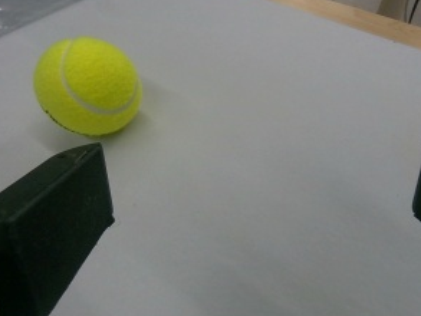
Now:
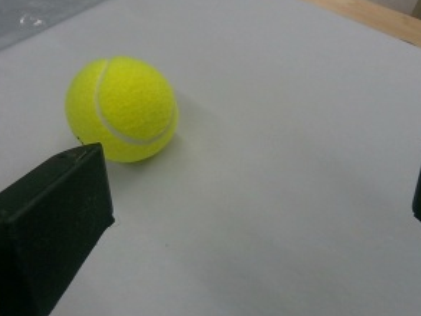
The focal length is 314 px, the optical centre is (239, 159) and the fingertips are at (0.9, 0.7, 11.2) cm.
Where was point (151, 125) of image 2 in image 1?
[115, 96]
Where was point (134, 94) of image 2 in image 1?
[97, 66]
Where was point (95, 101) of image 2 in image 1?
[61, 73]
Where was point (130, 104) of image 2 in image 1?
[93, 75]
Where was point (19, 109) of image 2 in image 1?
out of view
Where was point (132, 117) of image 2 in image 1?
[96, 87]
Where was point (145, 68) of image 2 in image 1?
[108, 45]
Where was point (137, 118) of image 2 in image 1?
[101, 88]
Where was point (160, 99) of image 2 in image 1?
[122, 72]
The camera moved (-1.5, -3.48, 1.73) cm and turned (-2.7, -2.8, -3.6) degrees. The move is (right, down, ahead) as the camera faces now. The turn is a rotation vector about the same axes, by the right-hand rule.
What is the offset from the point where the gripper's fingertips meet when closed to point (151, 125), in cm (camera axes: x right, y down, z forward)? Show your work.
In image 1: (115, 96)
Lens distortion: small
Without the rotation = (115, 96) rotated by (2.7, 2.8, 3.6) degrees = (136, 75)
Shift in y = 75 - 125 = -50 px
Pixels from centre = 75 - 159 = -84 px
Depth = (focal length * move down - pixels from centre * move ahead) / shift = (314 * (-3.48) - (-84) * 1.73) / (-50) = (-1092.72 - (-145.32)) / (-50) = -947.4 / (-50) = 18.9 cm
Right of the camera = (x - centre x) * depth / focal length = (151 - 239) * 18.9 / 314 = -5.3 cm
Down from the camera = (y - centre y) * depth / focal length = (125 - 159) * 18.9 / 314 = -2.0 cm
Offset = (right, down, depth) - fingertips = (-5.3, -2.0, 18.9) - (0.9, 0.7, 11.2) = (-6.2, -2.7, 7.7) cm
If I closed now, would that point be between the fingertips? no
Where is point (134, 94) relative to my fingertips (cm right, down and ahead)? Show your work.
In image 1: (97, 66)
Lens distortion: small
Without the rotation = (97, 66) rotated by (2.7, 2.8, 3.6) degrees = (120, 43)
Shift in y = 43 - 94 = -51 px
Pixels from centre = 43 - 159 = -116 px
Depth = (focal length * move down - pixels from centre * move ahead) / shift = (314 * (-3.48) - (-116) * 1.73) / (-51) = (-1092.72 - (-200.68)) / (-51) = -892.04 / (-51) = 17.5 cm
Right of the camera = (x - centre x) * depth / focal length = (134 - 239) * 17.5 / 314 = -5.9 cm
Down from the camera = (y - centre y) * depth / focal length = (94 - 159) * 17.5 / 314 = -3.6 cm
Offset = (right, down, depth) - fingertips = (-5.9, -3.6, 17.5) - (0.9, 0.7, 11.2) = (-6.8, -4.3, 6.3) cm
If I closed now, would that point be between the fingertips? no
